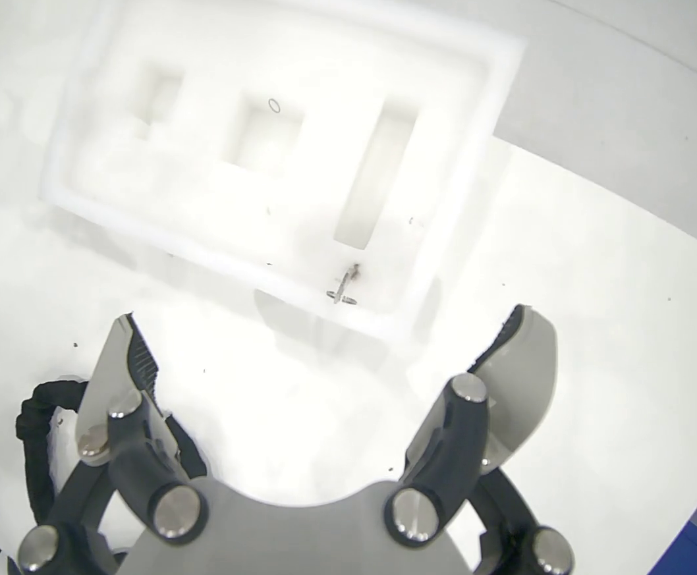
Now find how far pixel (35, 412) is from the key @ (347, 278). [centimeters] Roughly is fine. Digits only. 31
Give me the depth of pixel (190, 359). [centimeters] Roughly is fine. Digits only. 26
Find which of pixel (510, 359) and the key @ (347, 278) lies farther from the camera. key @ (347, 278)
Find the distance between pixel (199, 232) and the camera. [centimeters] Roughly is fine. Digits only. 23
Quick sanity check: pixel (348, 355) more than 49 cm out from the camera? no
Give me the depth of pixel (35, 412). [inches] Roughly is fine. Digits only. 10
